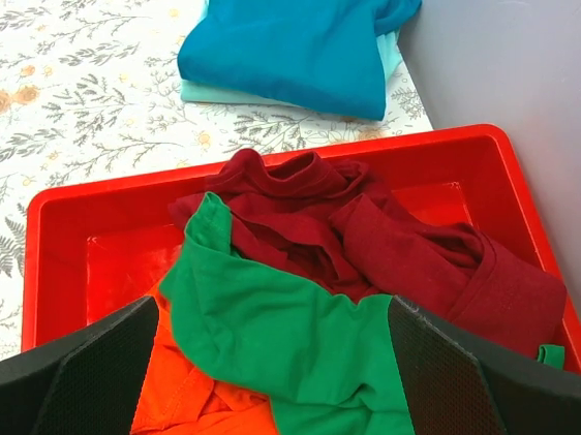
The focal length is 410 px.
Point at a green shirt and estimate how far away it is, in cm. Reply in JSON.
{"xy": [285, 351], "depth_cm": 30.6}
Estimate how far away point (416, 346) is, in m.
0.12
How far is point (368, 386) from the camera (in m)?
0.28
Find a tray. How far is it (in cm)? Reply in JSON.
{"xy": [58, 222], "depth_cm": 37.5}
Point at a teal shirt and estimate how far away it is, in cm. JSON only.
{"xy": [285, 41], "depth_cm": 43.0}
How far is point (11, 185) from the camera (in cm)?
45.6
